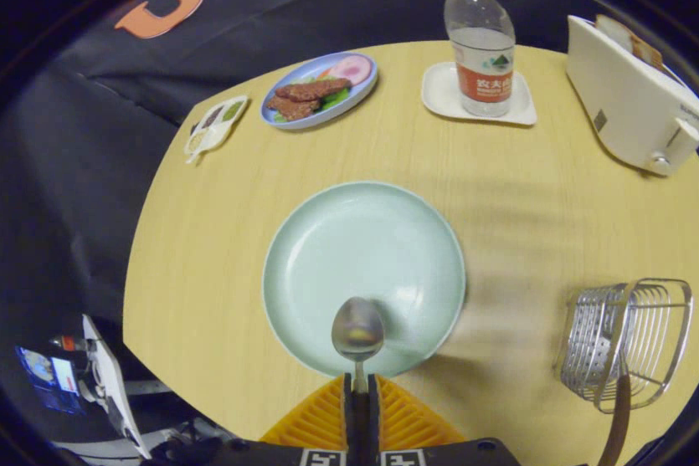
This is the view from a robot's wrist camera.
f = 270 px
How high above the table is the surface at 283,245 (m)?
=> 0.019 m
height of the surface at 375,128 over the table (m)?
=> 0.000 m
